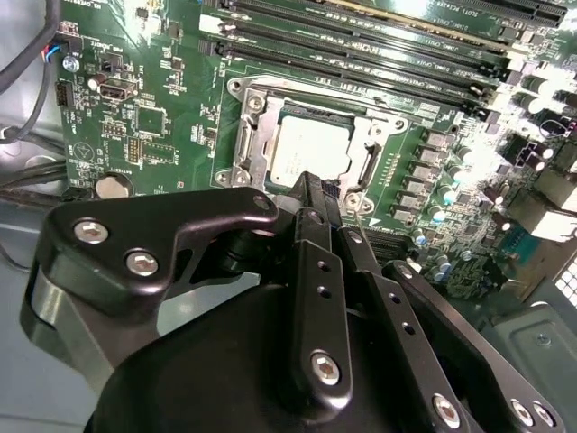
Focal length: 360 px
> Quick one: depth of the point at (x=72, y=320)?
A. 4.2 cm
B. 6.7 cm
B
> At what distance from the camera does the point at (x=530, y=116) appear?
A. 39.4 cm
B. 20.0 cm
B
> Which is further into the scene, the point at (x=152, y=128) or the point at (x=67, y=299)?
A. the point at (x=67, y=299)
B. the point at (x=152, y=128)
B
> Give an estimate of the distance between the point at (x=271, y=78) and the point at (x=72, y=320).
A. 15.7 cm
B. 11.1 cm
A
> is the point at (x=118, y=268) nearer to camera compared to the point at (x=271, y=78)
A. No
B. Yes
B
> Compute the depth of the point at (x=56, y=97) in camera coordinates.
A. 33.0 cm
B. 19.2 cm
B
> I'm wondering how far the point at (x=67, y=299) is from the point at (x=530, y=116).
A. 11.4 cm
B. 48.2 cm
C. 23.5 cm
C
